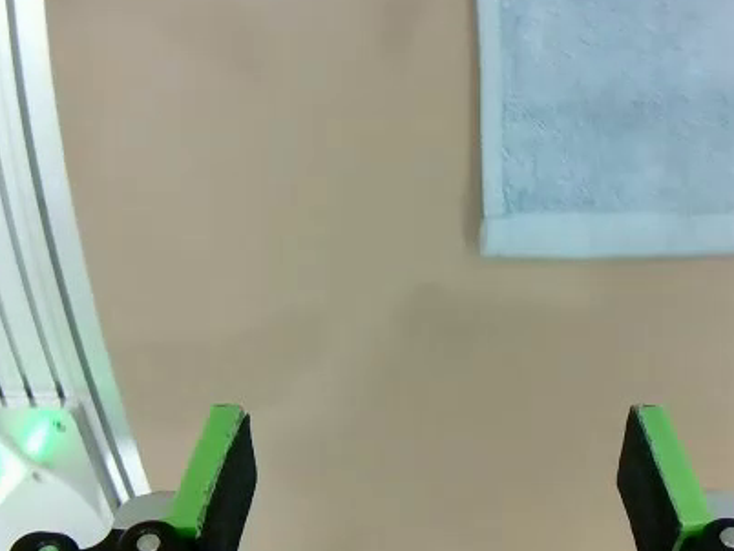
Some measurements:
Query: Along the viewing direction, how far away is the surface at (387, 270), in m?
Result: Close to 0.249 m.
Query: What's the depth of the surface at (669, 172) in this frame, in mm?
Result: Estimated at 228 mm.
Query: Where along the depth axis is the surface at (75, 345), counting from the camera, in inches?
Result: Around 17.2 in.
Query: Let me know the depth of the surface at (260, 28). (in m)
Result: Depth: 0.218 m.
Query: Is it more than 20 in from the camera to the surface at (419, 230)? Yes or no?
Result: no
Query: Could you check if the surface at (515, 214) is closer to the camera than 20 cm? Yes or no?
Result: no
